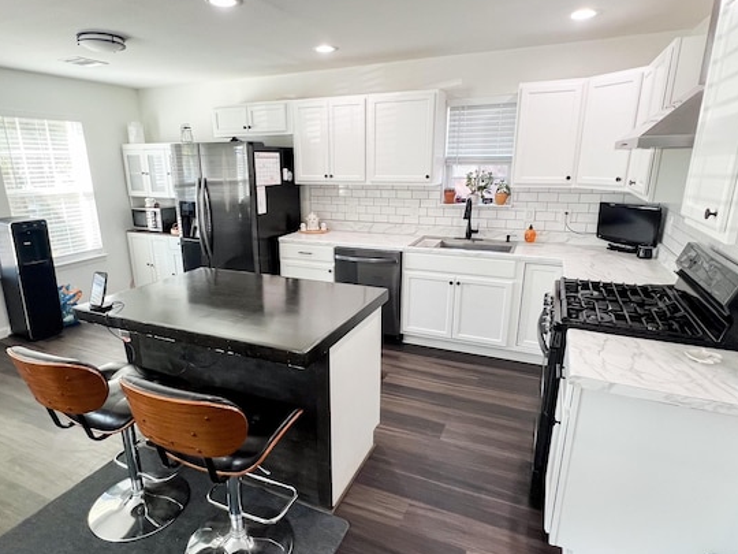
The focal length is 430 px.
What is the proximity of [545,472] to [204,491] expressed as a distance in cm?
170

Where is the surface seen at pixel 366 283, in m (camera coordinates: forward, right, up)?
(3.81, -0.03, -0.06)

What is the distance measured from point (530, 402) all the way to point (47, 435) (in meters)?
3.21

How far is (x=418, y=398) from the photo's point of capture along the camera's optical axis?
3.10 metres

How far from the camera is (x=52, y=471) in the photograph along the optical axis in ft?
7.51

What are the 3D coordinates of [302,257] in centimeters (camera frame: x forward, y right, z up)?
(415, -65, 18)

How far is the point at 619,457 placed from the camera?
1608mm

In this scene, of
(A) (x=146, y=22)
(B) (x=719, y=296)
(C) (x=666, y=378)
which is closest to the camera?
(C) (x=666, y=378)

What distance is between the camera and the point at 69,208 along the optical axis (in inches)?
182

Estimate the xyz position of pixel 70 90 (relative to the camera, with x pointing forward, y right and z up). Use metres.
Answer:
(4.47, -3.21, 1.99)

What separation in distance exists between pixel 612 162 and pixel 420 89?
1.74 m

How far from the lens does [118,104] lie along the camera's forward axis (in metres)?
5.02

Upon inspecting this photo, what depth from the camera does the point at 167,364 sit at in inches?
91.2

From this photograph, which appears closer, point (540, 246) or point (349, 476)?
point (349, 476)

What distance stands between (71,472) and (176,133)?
13.6 feet

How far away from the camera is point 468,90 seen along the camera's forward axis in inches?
153

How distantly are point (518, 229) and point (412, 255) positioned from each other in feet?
3.40

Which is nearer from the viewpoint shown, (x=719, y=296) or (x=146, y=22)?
(x=719, y=296)

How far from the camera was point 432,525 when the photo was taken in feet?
6.62

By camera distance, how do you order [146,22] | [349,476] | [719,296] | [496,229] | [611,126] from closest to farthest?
[719,296] < [349,476] < [146,22] < [611,126] < [496,229]

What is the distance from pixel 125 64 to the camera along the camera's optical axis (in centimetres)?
383

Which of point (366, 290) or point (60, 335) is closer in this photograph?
point (366, 290)

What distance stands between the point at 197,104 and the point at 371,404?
4.27m
